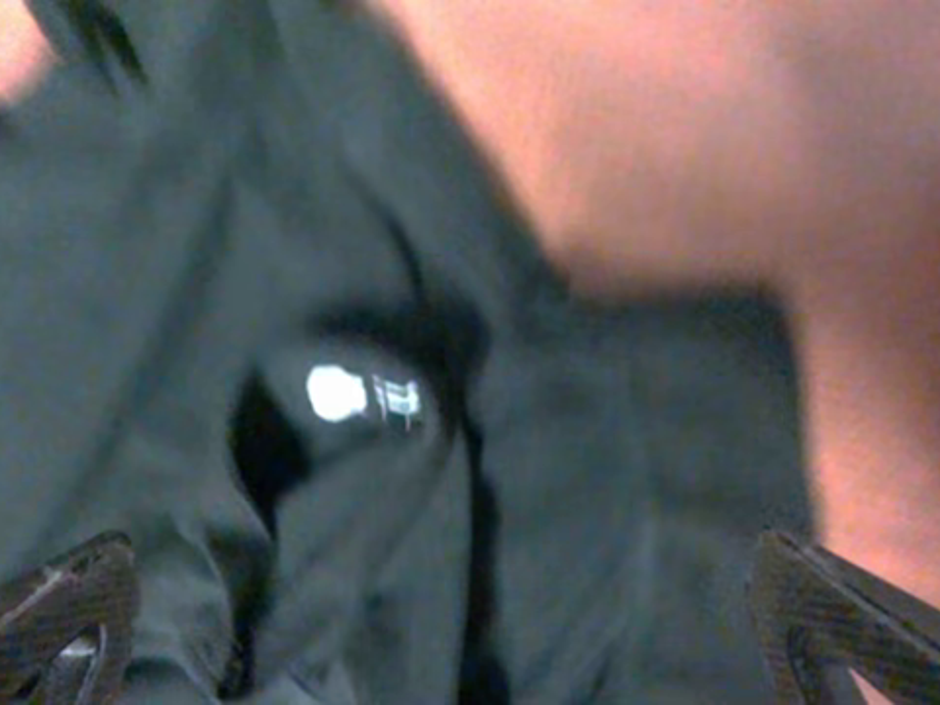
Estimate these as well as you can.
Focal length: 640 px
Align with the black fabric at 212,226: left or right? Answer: left
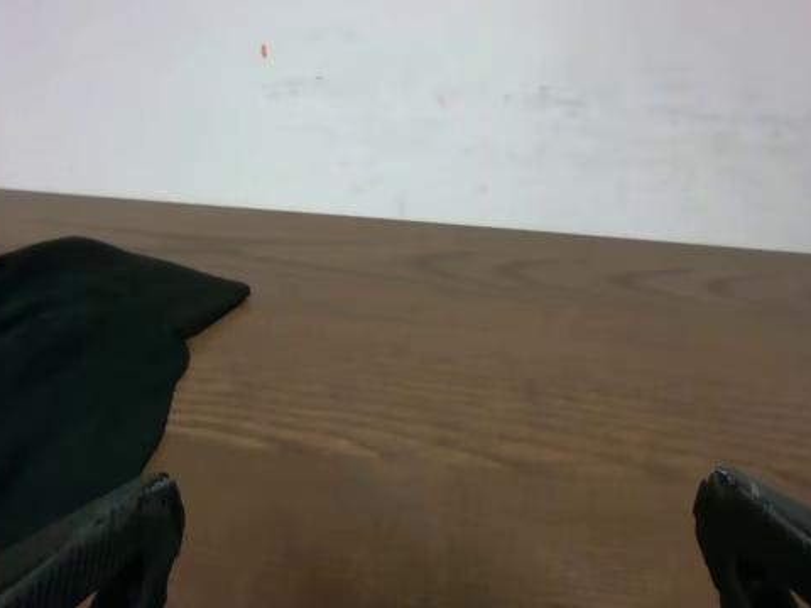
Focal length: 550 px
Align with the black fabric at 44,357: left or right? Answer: left
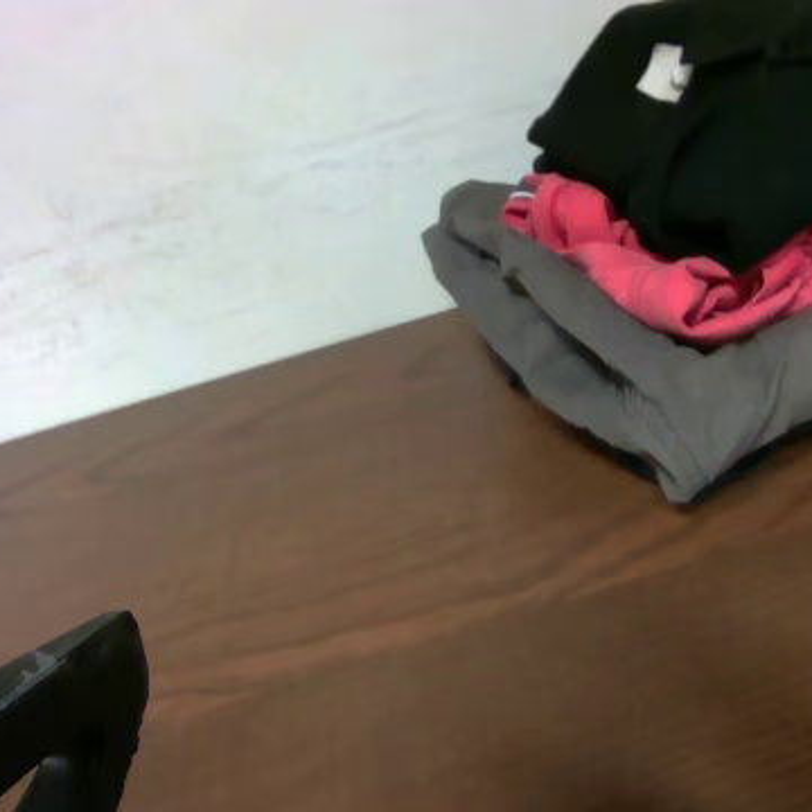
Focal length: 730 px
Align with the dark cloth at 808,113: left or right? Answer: right
